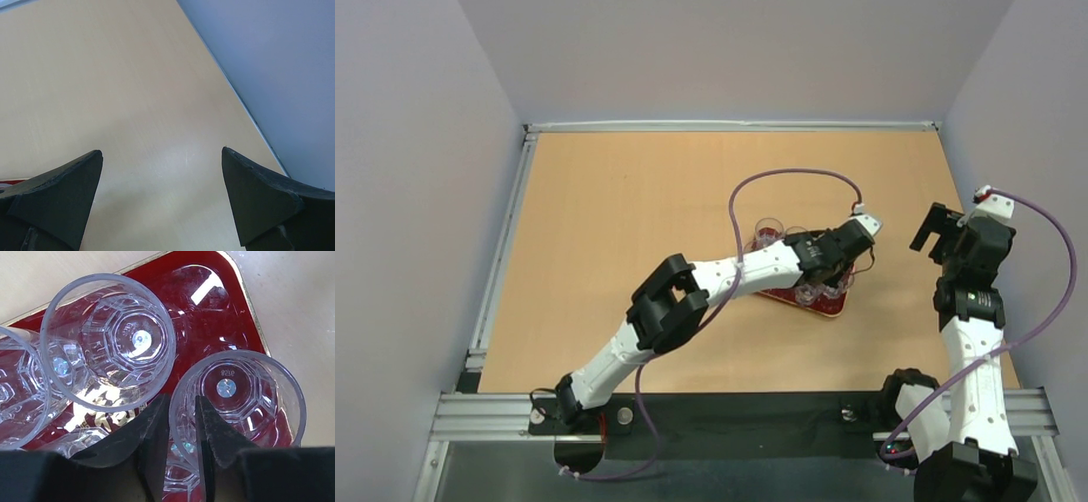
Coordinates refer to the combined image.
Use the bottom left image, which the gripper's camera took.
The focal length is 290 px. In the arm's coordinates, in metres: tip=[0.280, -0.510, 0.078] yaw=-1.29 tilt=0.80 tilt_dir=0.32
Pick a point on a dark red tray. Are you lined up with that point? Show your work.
Dark red tray: at (238, 310)
Spot straight below the gripper: (188, 384)
Offset right in the image ~ 0.034 m
Offset up in the image ~ 0.050 m
Image right, in the arm's axes = (cos(yaw), sin(yaw)) = (cos(-1.29), sin(-1.29)) = (0.277, -0.961)
Image up, in the arm's axes = (-sin(yaw), cos(yaw)) = (0.961, 0.277)
Move = offset right * image right + offset up * image up = 0.034 * (0.277, -0.961) + 0.050 * (0.961, 0.277) = (0.057, -0.019) m
Target = tip + move = (0.280, -0.510) + (0.057, -0.019) = (0.337, -0.529) m
Length of the move = sqrt(0.057**2 + (-0.019)**2) = 0.060 m
Lined up (within 0.02 m)? 0.060 >= 0.02, so no
